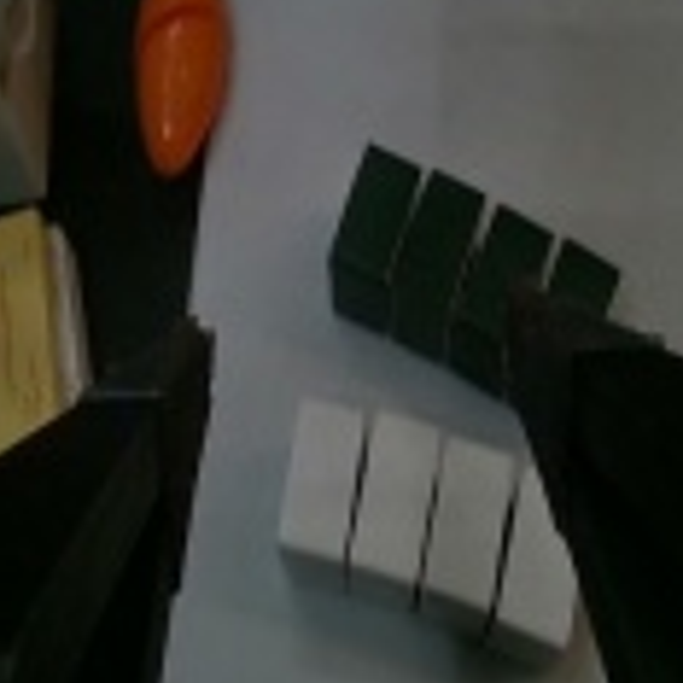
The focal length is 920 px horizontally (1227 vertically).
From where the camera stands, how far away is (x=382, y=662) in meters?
0.300

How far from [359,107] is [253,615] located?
15.2 centimetres

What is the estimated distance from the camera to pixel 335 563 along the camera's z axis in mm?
275

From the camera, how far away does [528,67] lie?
36.6 centimetres

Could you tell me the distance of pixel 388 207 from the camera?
305 millimetres

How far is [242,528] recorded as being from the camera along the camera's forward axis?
314 mm

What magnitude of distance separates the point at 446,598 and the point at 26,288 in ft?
0.520

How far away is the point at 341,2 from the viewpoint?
378mm

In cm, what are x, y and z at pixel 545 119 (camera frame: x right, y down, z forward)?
(8.1, -6.6, 35.8)

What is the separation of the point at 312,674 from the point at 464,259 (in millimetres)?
110

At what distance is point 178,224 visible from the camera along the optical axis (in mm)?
351

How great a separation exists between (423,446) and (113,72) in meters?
0.184

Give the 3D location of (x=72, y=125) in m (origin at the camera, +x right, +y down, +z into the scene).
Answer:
(-0.109, -0.066, 0.366)

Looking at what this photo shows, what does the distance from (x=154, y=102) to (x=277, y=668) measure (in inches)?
6.26

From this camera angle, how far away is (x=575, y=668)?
11.74 inches

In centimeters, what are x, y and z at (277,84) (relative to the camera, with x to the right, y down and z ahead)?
(-2.6, -7.8, 36.6)

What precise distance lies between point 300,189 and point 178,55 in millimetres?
61

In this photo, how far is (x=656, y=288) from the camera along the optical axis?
33.6 centimetres
